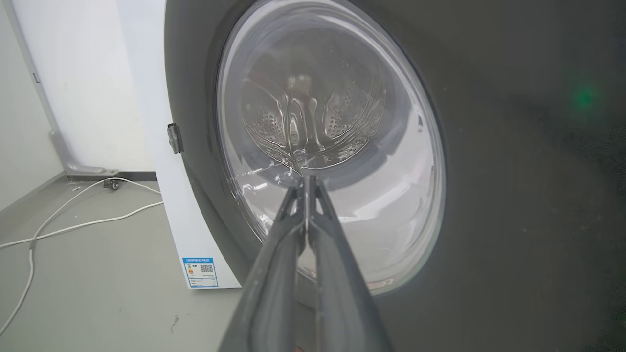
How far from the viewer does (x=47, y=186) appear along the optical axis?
92.7 cm

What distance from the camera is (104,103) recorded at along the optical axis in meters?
0.902

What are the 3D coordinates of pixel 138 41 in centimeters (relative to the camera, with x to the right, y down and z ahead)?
(-25.7, -18.9, 34.4)

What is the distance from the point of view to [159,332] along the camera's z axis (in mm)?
537

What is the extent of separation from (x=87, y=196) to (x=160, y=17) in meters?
1.018

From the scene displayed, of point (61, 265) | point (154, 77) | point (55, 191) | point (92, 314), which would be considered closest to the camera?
point (154, 77)

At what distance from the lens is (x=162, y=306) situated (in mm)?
592

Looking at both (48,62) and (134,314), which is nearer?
(134,314)

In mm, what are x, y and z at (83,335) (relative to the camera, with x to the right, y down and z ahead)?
(-526, 386, 516)

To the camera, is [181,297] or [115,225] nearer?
[181,297]

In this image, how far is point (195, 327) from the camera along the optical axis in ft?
1.810

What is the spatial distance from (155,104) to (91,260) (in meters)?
0.651

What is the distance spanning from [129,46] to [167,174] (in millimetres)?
218

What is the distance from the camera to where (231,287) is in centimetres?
61.4

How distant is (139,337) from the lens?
52.5cm

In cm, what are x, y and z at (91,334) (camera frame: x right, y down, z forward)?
(-51.0, 38.3, 52.0)

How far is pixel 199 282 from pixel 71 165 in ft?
2.974

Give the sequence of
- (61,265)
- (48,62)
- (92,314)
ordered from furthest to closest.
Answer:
(48,62), (61,265), (92,314)

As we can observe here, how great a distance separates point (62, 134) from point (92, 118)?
15.9 centimetres

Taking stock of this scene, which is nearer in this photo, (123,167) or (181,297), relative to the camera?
(181,297)

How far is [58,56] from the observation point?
80.4 centimetres

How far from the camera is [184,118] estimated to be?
1.192 feet

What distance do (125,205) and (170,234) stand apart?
29.9cm
